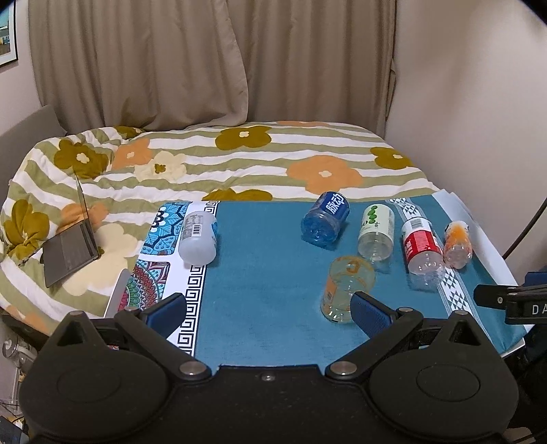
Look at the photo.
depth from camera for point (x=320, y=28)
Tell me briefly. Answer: Looks like 101.8 centimeters.
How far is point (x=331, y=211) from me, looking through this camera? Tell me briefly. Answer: Maybe 40.3 centimeters.
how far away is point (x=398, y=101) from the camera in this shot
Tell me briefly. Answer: The camera is 116.7 centimeters from point (x=398, y=101).
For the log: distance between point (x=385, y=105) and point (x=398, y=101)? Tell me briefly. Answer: Around 10.3 centimeters, point to point.
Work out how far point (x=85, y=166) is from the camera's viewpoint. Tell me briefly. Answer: It's 92.5 centimeters away.
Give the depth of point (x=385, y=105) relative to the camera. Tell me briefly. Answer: Around 126.3 centimeters.
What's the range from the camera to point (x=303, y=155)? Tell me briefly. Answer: It's about 101.2 centimeters away.
